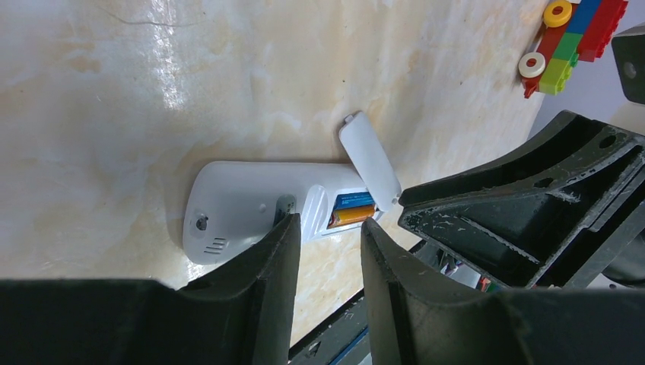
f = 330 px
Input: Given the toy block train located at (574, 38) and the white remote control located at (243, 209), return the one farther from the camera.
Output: the toy block train
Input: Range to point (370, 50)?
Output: ~18 centimeters
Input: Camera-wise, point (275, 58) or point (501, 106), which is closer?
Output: point (275, 58)
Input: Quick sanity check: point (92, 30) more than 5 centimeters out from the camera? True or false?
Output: true
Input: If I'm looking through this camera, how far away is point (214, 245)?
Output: ~13 centimeters
